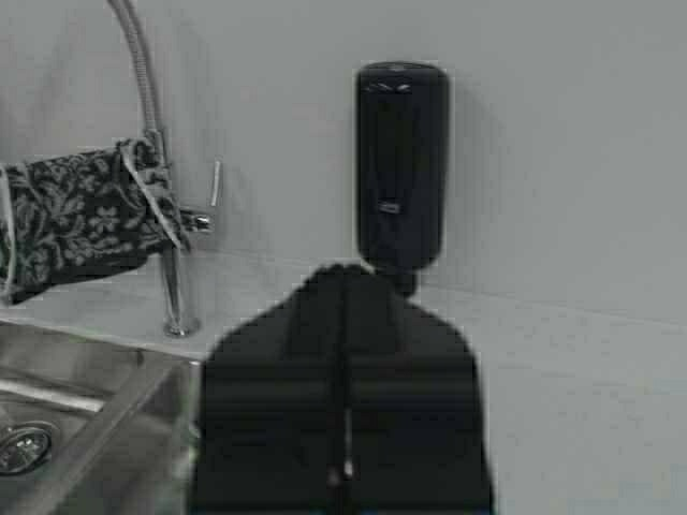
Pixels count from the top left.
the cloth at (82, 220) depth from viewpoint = 0.832 m.
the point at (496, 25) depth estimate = 0.748 m.
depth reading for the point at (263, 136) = 0.880 m.
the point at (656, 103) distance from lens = 0.738 m.
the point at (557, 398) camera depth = 0.831 m.
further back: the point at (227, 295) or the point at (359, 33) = The point at (227, 295).
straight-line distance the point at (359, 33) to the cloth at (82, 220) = 0.398 m.
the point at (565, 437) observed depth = 0.771 m.
